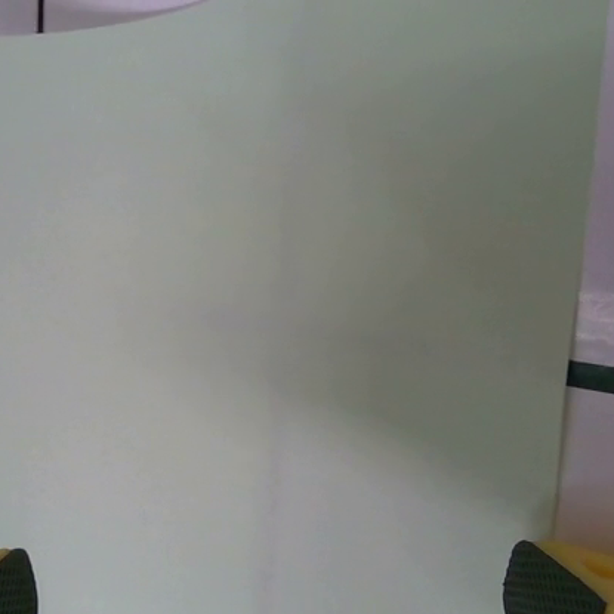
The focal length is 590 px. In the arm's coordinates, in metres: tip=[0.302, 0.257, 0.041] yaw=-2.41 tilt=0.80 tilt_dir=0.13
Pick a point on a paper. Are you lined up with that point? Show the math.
Paper: at (203, 284)
Where the gripper would land, going straight down: (367, 528)
Offset right in the picture ≈ -0.042 m
Offset up in the picture ≈ 0.051 m
Picture right, in the arm's axes = (cos(yaw), sin(yaw)) = (cos(-2.41), sin(-2.41)) = (-0.744, -0.668)
Picture up, in the arm's axes = (-sin(yaw), cos(yaw)) = (0.668, -0.744)
Move = offset right × picture right + offset up × picture up = -0.042 × (-0.744, -0.668) + 0.051 × (0.668, -0.744) = (0.065, -0.010) m
Goal = tip + move = (0.302, 0.257) + (0.065, -0.010) = (0.367, 0.247) m
Length of the move = √(0.065² + (-0.010)²) = 0.066 m
Lined up (within 0.02 m)? 0.066 ≥ 0.02, so no
